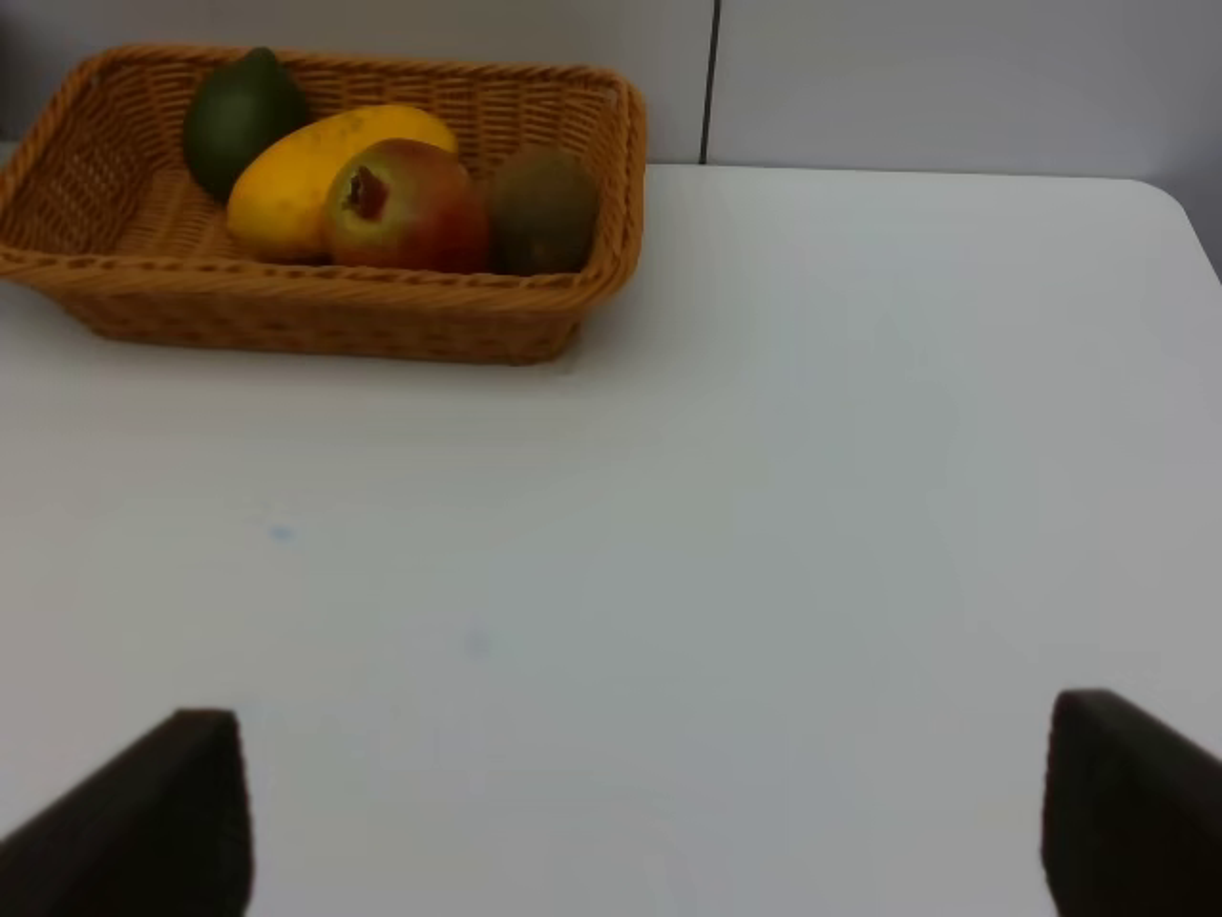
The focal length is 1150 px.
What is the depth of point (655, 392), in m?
0.549
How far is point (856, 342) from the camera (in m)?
0.576
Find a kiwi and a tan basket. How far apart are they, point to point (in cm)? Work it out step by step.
Kiwi: pixel (545, 209), depth ≈ 55.0 cm
Tan basket: pixel (346, 316), depth ≈ 52.2 cm
Difference in the image plane ≈ 10.4 cm
Depth difference = 55.0 − 52.2 = 2.8 cm
Straight-line distance = √(difference in the image plane² + depth difference²) = √(10.4² + 2.8²) = 10.8 cm
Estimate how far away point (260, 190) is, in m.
0.556
